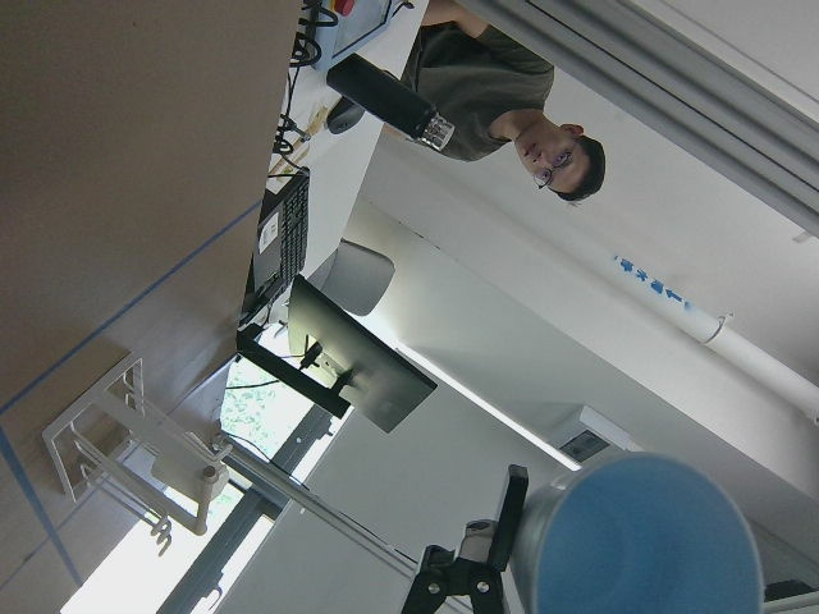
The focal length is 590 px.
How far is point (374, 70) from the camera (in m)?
0.995
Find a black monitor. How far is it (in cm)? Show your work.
Position in the image: (348, 358)
Edge pixels: (288, 312), (413, 410)
Size in pixels = sqrt((413 - 288)^2 + (410 - 312)^2) = 159 px
Real size: about 31.5 cm
Depth = focal length * real size / size in pixels = 590 * 31.5 / 159 = 116.9 cm
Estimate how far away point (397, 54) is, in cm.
125.6
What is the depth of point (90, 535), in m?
0.998
